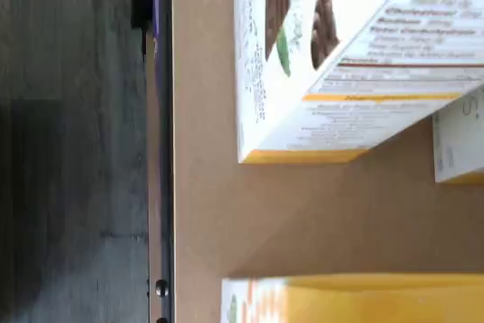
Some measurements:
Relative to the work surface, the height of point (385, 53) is 12.6 cm.
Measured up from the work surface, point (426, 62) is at 12.2 cm.
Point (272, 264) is 0.0 cm above the work surface.
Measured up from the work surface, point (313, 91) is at 10.1 cm.
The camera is 24.5 cm above the work surface.
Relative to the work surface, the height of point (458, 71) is 11.5 cm.
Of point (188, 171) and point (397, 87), point (188, 171) is lower.
